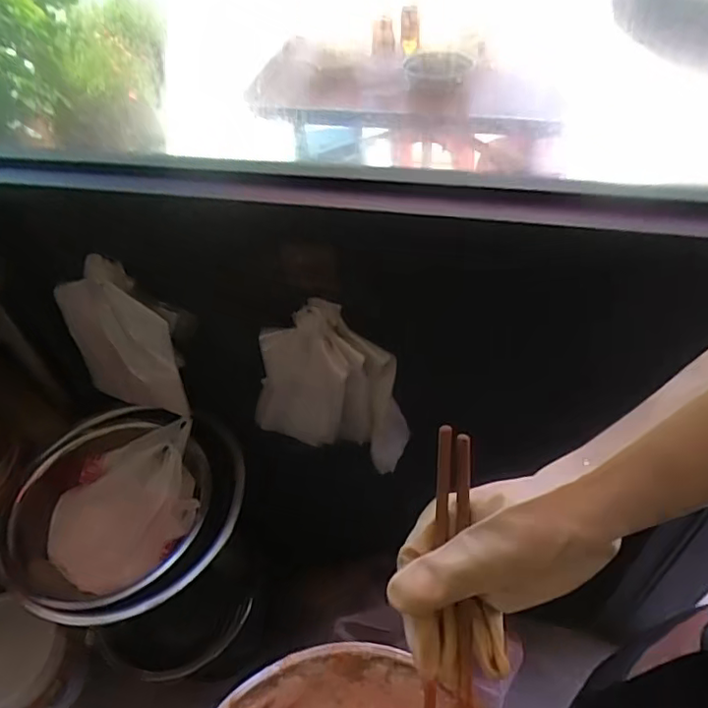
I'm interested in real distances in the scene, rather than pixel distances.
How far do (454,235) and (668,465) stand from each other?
0.335m

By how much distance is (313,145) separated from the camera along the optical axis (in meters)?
1.714

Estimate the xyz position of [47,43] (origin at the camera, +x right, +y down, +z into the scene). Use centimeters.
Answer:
(-105.7, -107.2, 204.0)

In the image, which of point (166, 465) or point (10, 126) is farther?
point (10, 126)

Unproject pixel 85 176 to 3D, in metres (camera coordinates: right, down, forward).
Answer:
(-0.306, -0.202, 0.672)

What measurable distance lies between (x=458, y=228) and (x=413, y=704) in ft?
1.321

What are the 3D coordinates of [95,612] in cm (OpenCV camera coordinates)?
(-33.6, 33.6, 76.5)

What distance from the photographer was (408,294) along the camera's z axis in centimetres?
74.7

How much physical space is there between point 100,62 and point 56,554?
1.865 metres

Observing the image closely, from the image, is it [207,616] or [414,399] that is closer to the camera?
[414,399]

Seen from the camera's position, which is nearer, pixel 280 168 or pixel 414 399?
pixel 280 168

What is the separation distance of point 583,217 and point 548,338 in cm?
29.3

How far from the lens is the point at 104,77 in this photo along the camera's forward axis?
6.991 feet

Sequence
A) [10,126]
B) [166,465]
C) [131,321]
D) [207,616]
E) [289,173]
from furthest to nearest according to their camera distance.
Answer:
[10,126], [207,616], [166,465], [131,321], [289,173]

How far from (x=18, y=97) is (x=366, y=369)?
5.082 feet

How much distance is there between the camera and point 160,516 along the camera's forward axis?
876 millimetres

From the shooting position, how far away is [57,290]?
82.9 centimetres

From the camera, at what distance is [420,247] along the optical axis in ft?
2.058

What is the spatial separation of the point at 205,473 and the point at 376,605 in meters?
0.415

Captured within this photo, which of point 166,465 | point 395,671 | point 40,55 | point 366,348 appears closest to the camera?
point 395,671

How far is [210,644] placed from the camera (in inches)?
41.52

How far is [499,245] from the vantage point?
0.591 meters

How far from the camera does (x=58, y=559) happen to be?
887 mm
